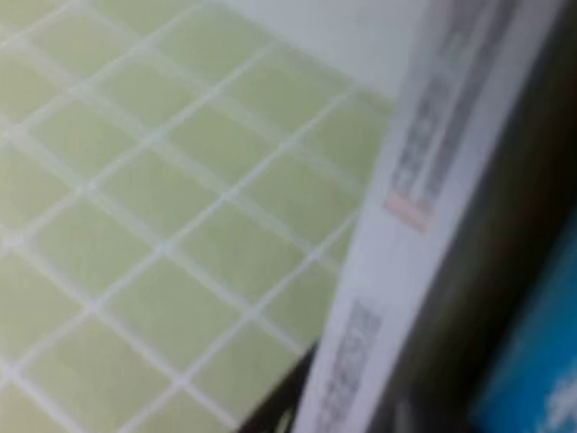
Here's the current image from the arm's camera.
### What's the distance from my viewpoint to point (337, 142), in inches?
17.3 in

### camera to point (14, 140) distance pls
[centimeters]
42.5 cm

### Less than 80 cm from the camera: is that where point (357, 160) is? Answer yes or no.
Yes

